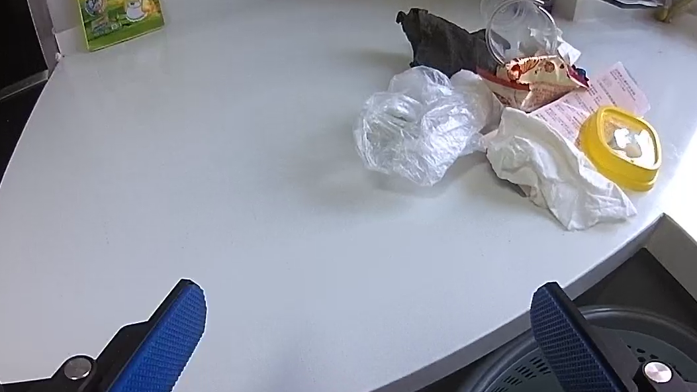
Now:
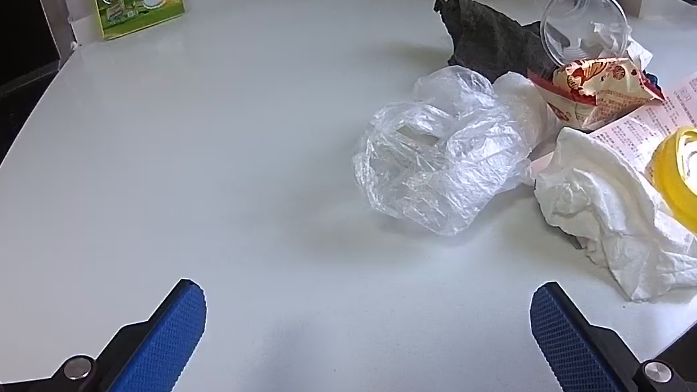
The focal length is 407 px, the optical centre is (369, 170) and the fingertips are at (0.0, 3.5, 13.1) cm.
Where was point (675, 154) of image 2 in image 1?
[597, 126]
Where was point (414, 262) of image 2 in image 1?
[401, 209]
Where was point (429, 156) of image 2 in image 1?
[410, 129]
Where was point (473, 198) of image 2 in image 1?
[443, 158]
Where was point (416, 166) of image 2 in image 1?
[400, 137]
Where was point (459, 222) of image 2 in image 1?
[434, 176]
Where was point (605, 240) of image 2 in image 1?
[543, 186]
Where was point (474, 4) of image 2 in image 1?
[431, 16]
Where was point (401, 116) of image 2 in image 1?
[385, 102]
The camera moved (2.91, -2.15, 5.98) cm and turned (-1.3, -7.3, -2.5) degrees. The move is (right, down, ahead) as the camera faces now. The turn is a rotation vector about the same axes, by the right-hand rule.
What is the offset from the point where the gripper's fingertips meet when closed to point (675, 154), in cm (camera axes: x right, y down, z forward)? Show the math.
Match in image 1: (597, 126)
Lens distortion: too large to triangulate
Estimated depth: about 18.3 cm
Right of the camera: about 17.4 cm
Down from the camera: about -0.9 cm
From the fingertips = (right, down, depth) - fingertips = (17.4, -0.9, 18.3) - (0.0, 3.5, 13.1) = (17.4, -4.4, 5.2) cm
Between the fingers? no
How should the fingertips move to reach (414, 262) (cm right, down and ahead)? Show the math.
Match in image 1: (401, 209)
Lens distortion: small
Corrected for the turn = (401, 209) rotated by (1.3, 7.3, 2.5) degrees = (452, 203)
Shift in y = 203 - 262 = -59 px
Pixels from centre = 203 - 170 = 33 px
Depth = (focal length * move down - pixels from centre * move ahead) / shift = (407 * (-2.15) - 33 * 5.98) / (-59) = (-875.05 - 197.34) / (-59) = -1072.39 / (-59) = 18.2 cm
Right of the camera = (x - centre x) * depth / focal length = (414 - 369) * 18.2 / 407 = 2.0 cm
Down from the camera = (y - centre y) * depth / focal length = (262 - 170) * 18.2 / 407 = 4.1 cm
From the fingertips = (right, down, depth) - fingertips = (2.0, 4.1, 18.2) - (0.0, 3.5, 13.1) = (2.0, 0.6, 5.1) cm
Between the fingers? no
